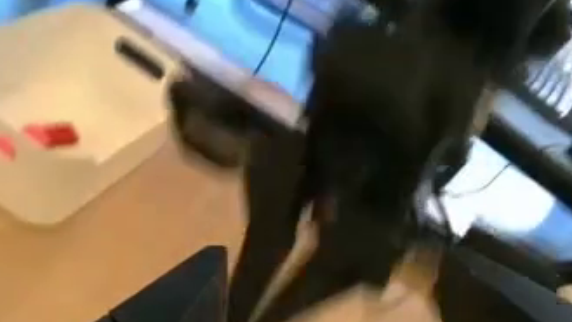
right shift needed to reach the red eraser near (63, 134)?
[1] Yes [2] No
[2]

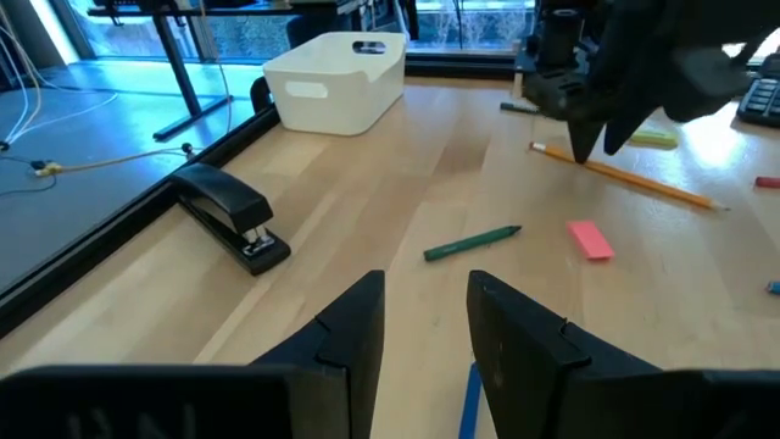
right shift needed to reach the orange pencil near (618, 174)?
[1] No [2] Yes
[2]

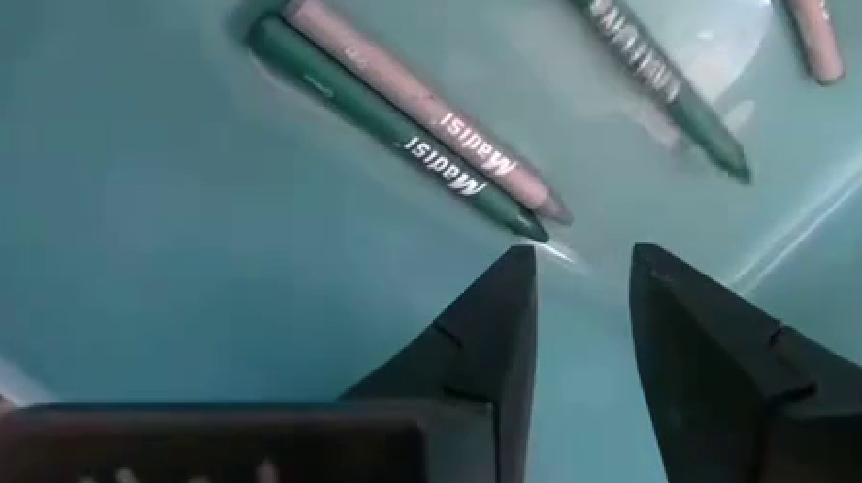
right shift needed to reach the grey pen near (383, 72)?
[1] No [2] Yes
[1]

